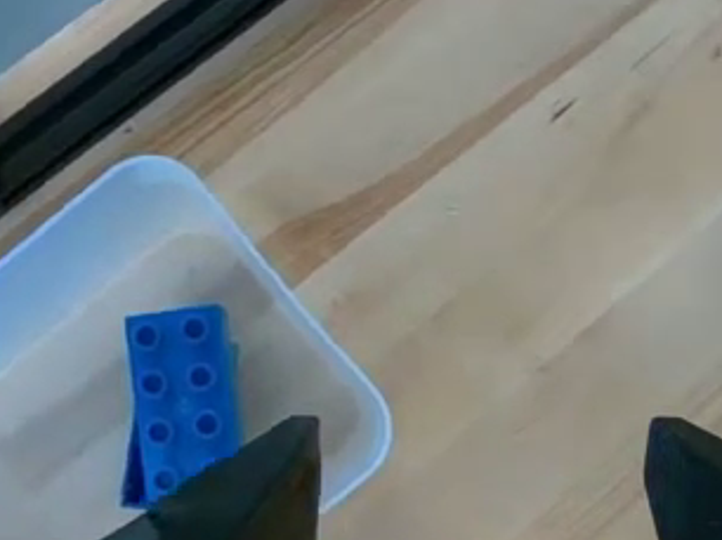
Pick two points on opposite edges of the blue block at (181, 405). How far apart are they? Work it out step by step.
Actual span ≈ 3.3 cm
Edges: (135, 405), (237, 405)
Span in the image = 237 − 135 = 102 px
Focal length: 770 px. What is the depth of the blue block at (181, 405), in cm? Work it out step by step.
Distance = focal length × actual span / span in the image = 770 × 3.3 / 102 = 24.9 cm
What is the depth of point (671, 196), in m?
0.318
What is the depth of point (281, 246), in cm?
30.4
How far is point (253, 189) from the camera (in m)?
0.304
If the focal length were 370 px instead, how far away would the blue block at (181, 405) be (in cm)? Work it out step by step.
Distance = focal length × actual span / span in the image = 370 × 3.3 / 102 = 12.0 cm
